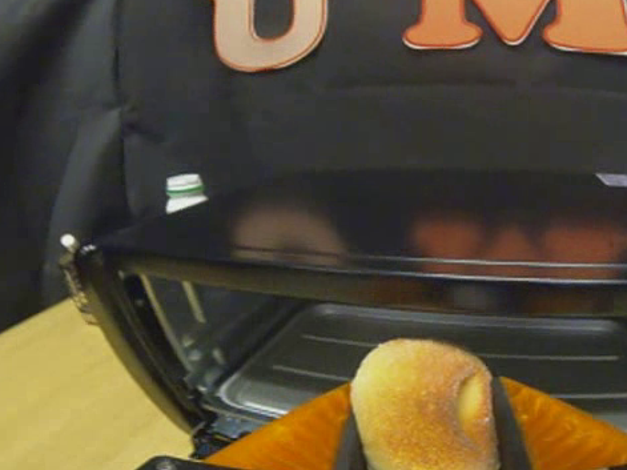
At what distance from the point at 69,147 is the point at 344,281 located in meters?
0.93

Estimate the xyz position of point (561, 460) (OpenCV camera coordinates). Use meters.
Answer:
(0.054, 0.063, 0.078)

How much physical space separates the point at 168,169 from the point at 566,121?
790 mm

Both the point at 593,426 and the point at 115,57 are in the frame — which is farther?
the point at 115,57

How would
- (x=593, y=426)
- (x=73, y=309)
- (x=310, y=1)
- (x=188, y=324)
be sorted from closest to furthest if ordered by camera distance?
(x=593, y=426)
(x=188, y=324)
(x=73, y=309)
(x=310, y=1)

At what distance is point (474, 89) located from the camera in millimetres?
584

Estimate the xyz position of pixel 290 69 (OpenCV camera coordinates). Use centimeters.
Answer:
(-5.5, -33.0, 72.4)

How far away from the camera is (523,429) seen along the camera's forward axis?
0.10m

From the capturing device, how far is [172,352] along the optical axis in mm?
199

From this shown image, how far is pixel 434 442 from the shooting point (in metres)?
0.11

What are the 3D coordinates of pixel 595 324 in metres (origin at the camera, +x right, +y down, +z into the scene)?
(0.194, 0.074, 0.253)

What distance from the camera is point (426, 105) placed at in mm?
629

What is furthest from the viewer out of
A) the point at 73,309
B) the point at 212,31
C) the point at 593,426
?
the point at 212,31

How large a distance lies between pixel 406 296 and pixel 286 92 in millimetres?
705

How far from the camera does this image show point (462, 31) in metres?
0.56

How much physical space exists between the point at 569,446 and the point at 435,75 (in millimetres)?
636

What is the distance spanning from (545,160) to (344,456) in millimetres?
606

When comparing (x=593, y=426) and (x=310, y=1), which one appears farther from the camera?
(x=310, y=1)

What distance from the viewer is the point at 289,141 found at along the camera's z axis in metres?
0.78

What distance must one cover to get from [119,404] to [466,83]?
63.4cm

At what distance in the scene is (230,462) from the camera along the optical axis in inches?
3.71

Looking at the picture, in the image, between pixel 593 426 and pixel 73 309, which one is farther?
pixel 73 309

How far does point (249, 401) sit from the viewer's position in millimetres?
218
